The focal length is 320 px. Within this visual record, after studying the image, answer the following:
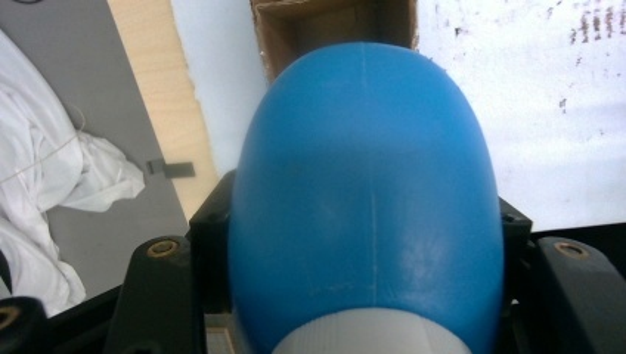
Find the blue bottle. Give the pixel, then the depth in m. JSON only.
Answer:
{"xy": [365, 199], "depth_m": 0.065}

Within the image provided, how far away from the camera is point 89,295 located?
142.2cm

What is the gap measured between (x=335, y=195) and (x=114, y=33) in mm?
1222

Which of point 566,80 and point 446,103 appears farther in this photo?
point 566,80

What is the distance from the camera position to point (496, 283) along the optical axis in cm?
7.0

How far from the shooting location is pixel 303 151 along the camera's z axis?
0.231ft

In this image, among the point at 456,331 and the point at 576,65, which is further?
the point at 576,65

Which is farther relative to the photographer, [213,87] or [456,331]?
[213,87]

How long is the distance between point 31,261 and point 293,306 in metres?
1.693

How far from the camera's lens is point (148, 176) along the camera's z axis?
117.5 cm

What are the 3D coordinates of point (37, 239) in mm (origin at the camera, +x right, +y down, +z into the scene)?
(-1113, 251, 1283)

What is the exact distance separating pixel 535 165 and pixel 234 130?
14.53 inches

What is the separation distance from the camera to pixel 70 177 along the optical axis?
45.31 inches

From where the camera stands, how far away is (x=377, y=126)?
2.75 inches

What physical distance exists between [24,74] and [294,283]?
143.3 centimetres

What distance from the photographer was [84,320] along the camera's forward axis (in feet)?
0.228

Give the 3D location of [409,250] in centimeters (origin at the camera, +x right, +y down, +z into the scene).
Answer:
(1.9, 1.4, 6.2)

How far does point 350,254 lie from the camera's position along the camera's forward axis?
0.063 metres
